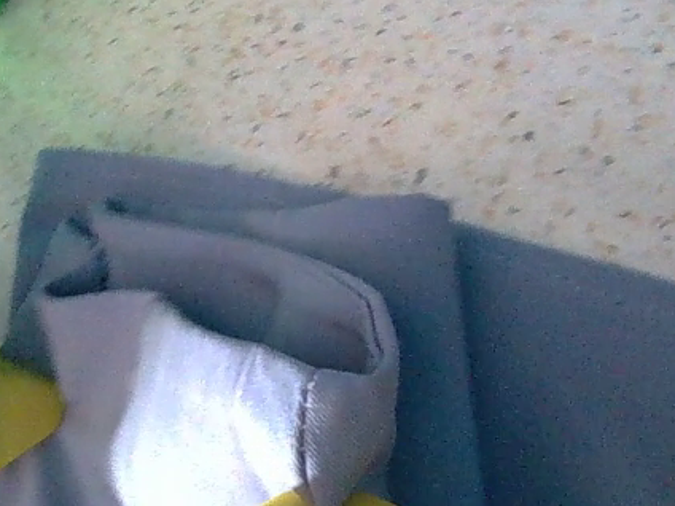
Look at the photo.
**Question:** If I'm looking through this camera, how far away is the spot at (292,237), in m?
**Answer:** The spot at (292,237) sits about 0.175 m away.

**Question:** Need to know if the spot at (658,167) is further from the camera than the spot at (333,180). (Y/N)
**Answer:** N

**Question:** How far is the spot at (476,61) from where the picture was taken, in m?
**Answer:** It's about 0.173 m away.

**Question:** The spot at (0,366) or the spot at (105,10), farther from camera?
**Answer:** It's the spot at (105,10).

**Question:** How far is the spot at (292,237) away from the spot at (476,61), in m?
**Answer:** Looks like 0.069 m.

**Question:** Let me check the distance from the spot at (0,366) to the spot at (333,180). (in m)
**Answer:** It's about 0.114 m.

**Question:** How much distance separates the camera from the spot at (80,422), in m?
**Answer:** Roughly 0.191 m.

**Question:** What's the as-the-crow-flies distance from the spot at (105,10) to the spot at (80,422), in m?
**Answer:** Looks like 0.158 m.

